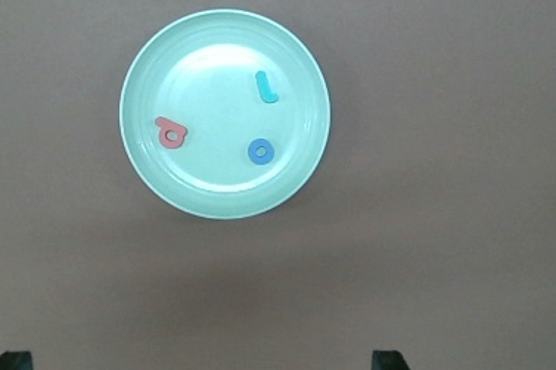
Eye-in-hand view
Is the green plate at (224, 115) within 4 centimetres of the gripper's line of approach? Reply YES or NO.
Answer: NO
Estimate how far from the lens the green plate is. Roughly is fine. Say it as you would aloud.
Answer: fifty-six centimetres
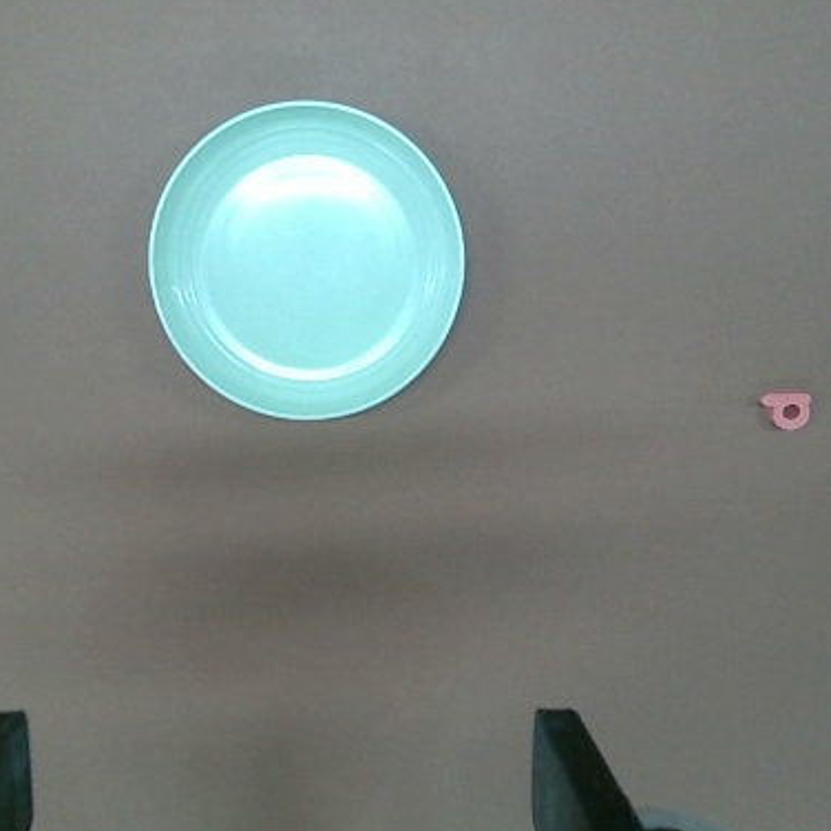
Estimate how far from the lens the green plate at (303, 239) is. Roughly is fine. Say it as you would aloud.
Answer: fifty-five centimetres
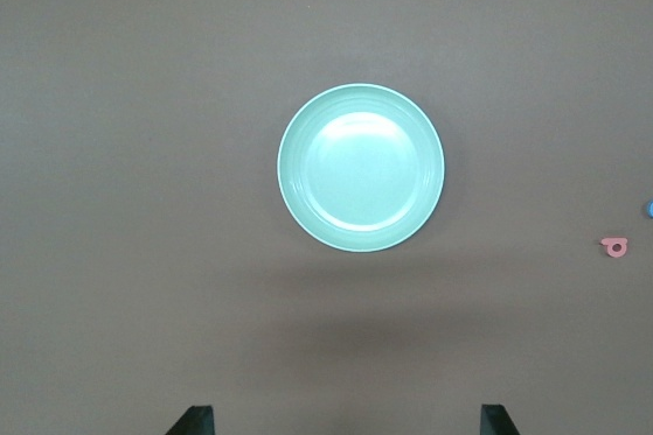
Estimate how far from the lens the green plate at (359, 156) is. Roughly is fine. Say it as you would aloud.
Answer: fifty-five centimetres
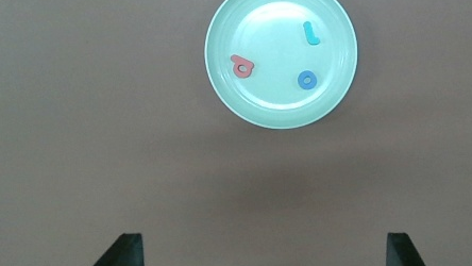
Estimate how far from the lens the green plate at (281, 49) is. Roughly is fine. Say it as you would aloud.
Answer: fifty-five centimetres
